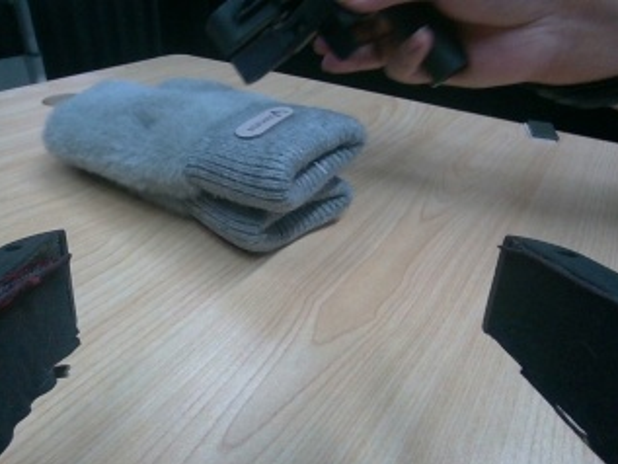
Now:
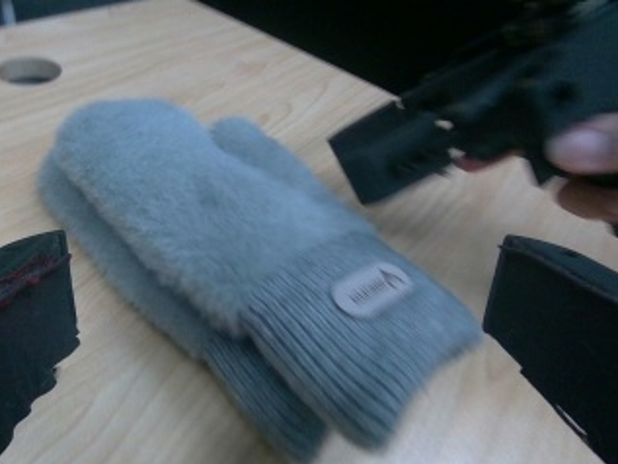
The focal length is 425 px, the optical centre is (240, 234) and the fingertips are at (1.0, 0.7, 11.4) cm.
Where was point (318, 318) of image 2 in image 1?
[229, 147]
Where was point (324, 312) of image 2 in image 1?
[232, 143]
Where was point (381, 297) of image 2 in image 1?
[269, 122]
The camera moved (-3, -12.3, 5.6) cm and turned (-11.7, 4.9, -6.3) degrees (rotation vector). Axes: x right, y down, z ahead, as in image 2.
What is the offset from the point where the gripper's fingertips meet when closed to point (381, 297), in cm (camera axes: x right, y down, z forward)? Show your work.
Same point in image 1: (269, 122)
Lens distortion: small
Corrected for the turn = (269, 122) rotated by (11.7, -4.9, 6.3) degrees = (251, 25)
Disparity in y = 25 - 297 = -272 px
Pixels from centre = 25 - 234 = -209 px
Depth = (focal length * move down - pixels from centre * move ahead) / disparity = (425 * (-12.3) - (-209) * 5.6) / (-272) = (-5227.5 - (-1170.4)) / (-272) = -4057.1 / (-272) = 14.9 cm
Right of the camera = (x - centre x) * depth / focal length = (381 - 240) * 14.9 / 425 = 4.9 cm
Down from the camera = (y - centre y) * depth / focal length = (297 - 234) * 14.9 / 425 = 2.2 cm
Offset = (right, down, depth) - fingertips = (4.9, 2.2, 14.9) - (1.0, 0.7, 11.4) = (3.9, 1.5, 3.5) cm
If I closed now, would that point be between the fingertips? no
